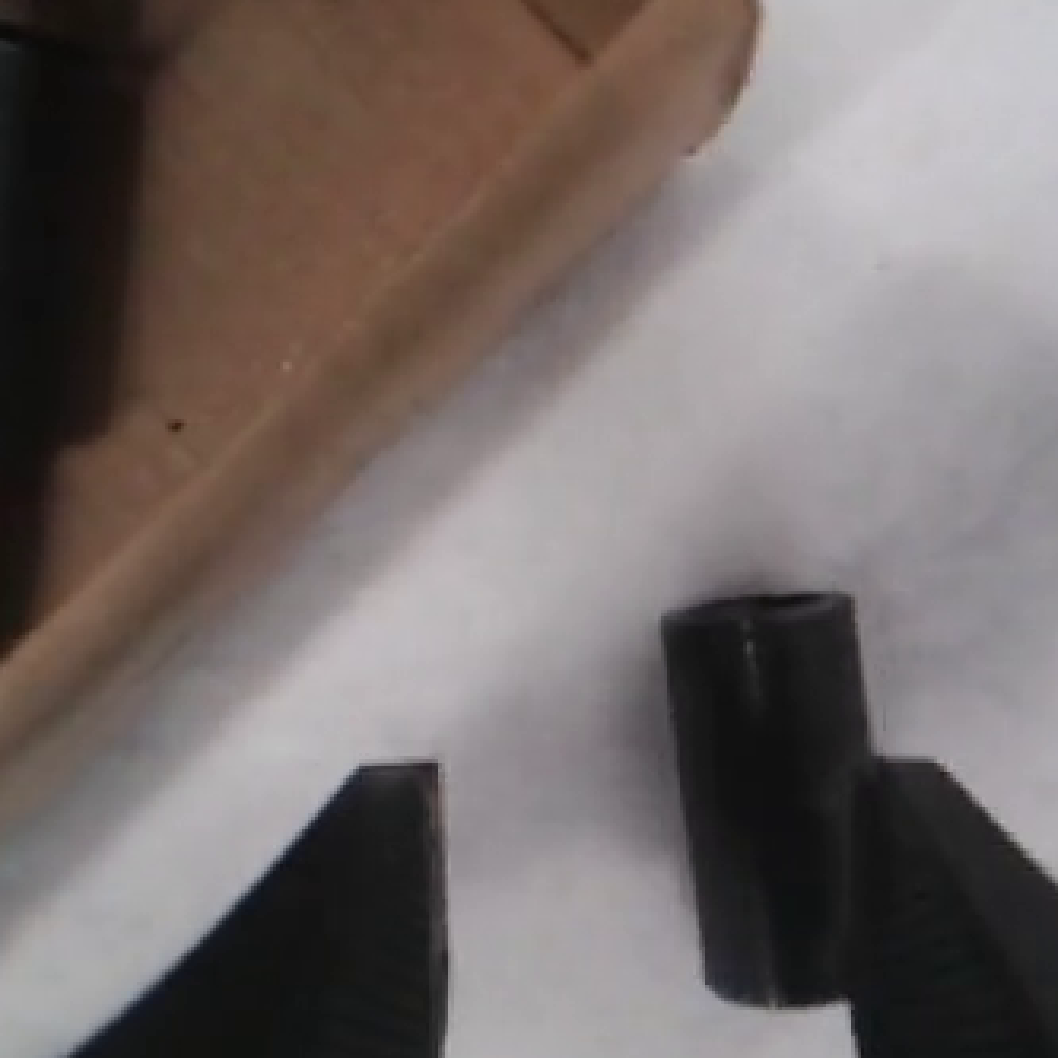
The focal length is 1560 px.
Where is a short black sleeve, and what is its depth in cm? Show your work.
Location: (764, 789)
Opposite edges: (759, 596), (806, 1006)
Apparent size = √((806 - 759)² + (1006 - 596)²) = 413 px
Actual size ≈ 3.6 cm
Depth = focal length · actual size / apparent size = 1560 · 3.6 / 413 = 13.6 cm
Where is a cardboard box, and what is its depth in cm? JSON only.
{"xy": [411, 306], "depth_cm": 9.9}
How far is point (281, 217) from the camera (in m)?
0.14
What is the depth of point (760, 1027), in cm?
15.0
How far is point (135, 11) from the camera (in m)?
0.14
